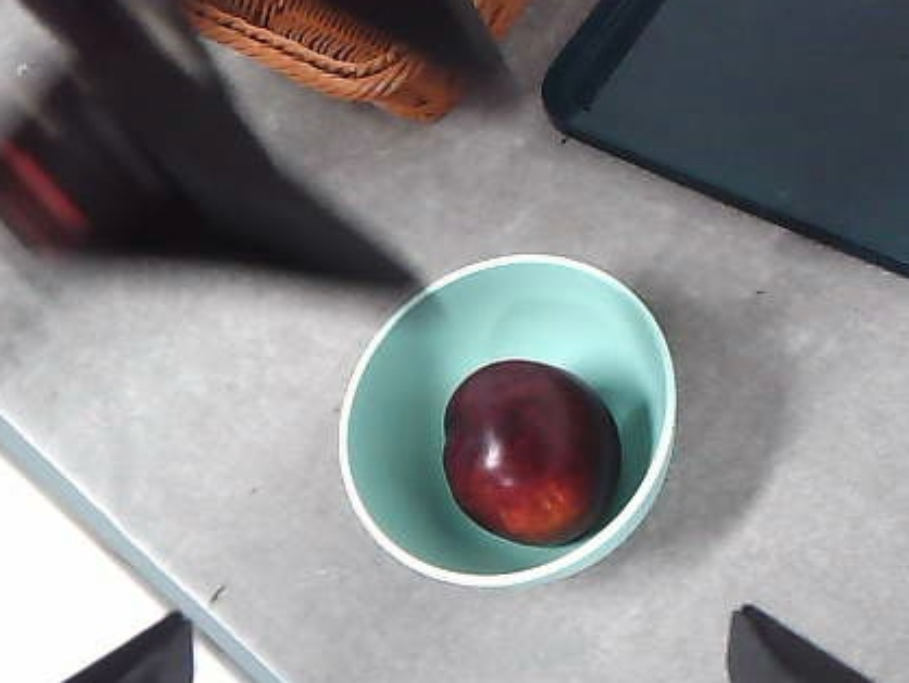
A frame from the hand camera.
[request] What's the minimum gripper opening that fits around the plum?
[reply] Somewhere near 6.0 centimetres.
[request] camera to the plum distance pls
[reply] I'd estimate 31.7 centimetres.
